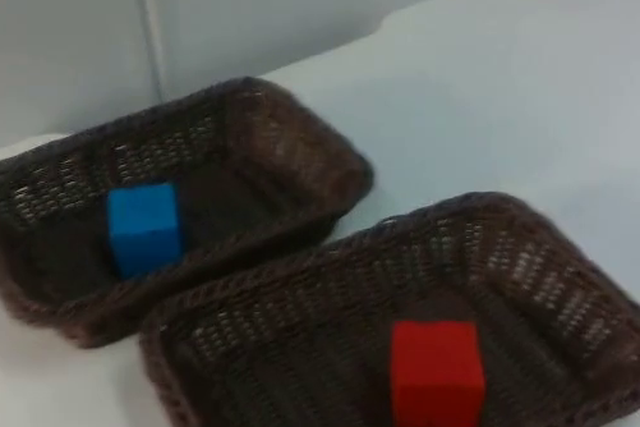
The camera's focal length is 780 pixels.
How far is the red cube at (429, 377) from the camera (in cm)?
44.5
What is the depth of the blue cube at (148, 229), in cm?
55.4
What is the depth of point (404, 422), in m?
0.487
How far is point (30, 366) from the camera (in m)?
0.566
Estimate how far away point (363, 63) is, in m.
0.837
